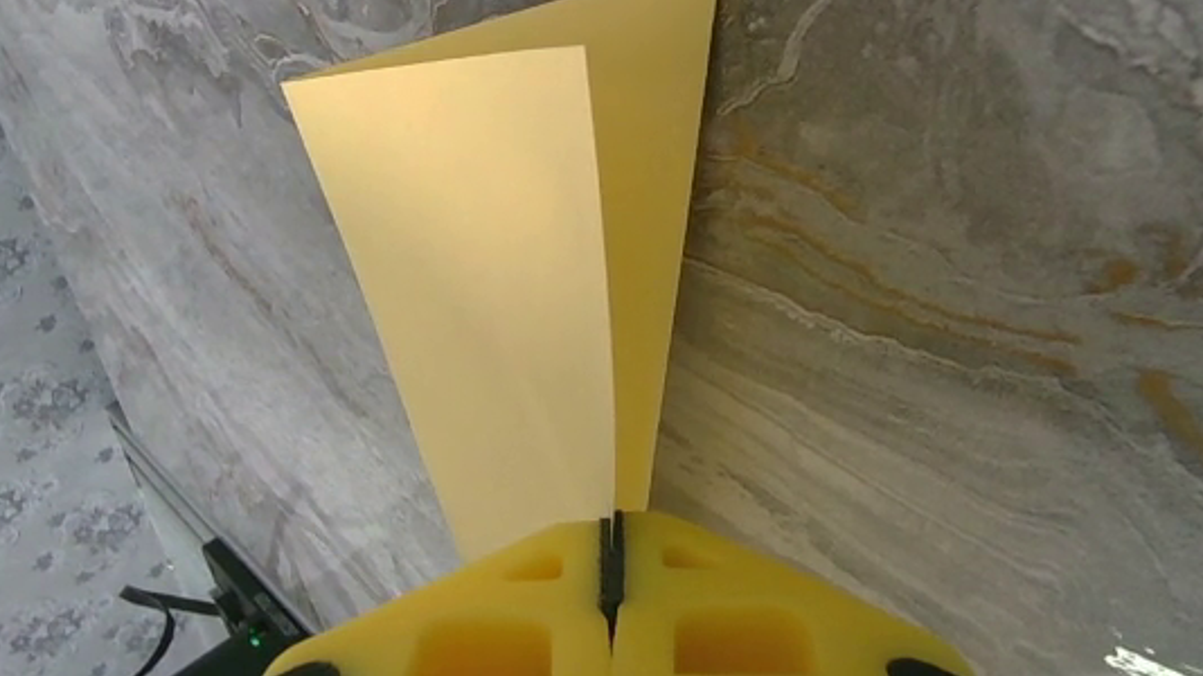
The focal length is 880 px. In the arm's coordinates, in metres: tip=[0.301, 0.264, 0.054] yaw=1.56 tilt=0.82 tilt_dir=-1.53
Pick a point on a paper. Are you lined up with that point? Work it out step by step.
Paper: at (501, 161)
Spot straight below the gripper: (835, 392)
Offset right in the image ≈ -0.042 m
Offset up in the image ≈ 0.028 m
Image right, in the arm's axes = (cos(yaw), sin(yaw)) = (cos(1.56), sin(1.56)) = (0.011, 1.000)
Image up, in the arm's axes = (-sin(yaw), cos(yaw)) = (-1.000, 0.011)
Move = offset right × image right + offset up × image up = -0.042 × (0.011, 1.000) + 0.028 × (-1.000, 0.011) = (-0.028, -0.042) m
Target = tip + move = (0.301, 0.264) + (-0.028, -0.042) = (0.273, 0.222) m
Length of the move = √((-0.028)² + (-0.042)²) = 0.050 m
Lined up (within 0.02 m)? 0.050 ≥ 0.02, so no
